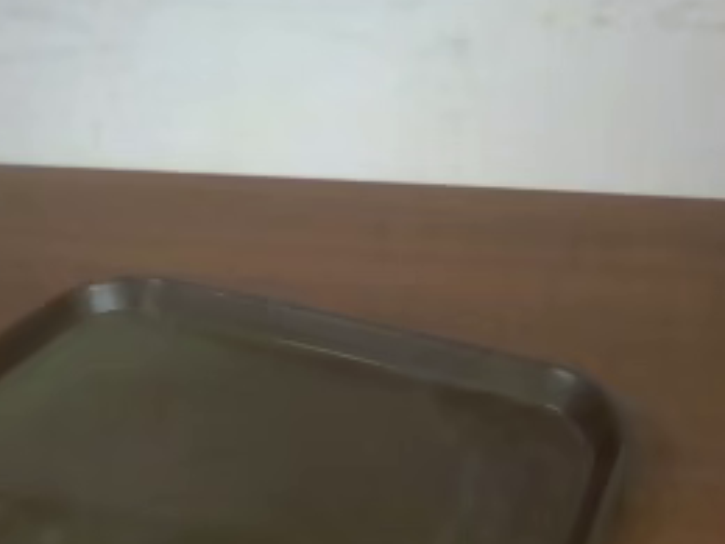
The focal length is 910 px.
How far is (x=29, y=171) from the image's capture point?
679 mm

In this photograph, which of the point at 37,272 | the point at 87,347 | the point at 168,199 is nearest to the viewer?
the point at 87,347

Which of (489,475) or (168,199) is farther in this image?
(168,199)

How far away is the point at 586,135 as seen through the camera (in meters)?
0.592

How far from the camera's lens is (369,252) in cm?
54.5

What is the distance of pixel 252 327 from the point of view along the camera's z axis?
1.538ft

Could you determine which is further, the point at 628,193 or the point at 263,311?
the point at 628,193

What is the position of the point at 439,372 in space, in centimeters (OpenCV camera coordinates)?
(3.6, 4.7, 42.7)

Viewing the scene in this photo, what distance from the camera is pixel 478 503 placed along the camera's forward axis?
0.352m

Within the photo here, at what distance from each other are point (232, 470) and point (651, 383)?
0.636 ft

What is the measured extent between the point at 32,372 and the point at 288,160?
26.8 cm

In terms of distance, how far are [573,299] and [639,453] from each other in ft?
0.412

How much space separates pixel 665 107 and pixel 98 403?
0.386m

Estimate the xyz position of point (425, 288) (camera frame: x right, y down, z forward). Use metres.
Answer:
(0.035, 0.009, 0.504)

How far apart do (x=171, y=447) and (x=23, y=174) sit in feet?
1.196

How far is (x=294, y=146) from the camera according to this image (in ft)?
2.106

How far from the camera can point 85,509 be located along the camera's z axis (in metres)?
0.354

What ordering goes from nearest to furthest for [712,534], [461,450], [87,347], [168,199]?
[712,534] < [461,450] < [87,347] < [168,199]

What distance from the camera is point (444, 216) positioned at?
1.922ft

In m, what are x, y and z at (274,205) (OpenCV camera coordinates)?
(-0.059, -0.045, 0.608)

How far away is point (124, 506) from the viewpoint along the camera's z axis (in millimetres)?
355

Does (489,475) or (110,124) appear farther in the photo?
(110,124)

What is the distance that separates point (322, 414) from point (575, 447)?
11.1 cm
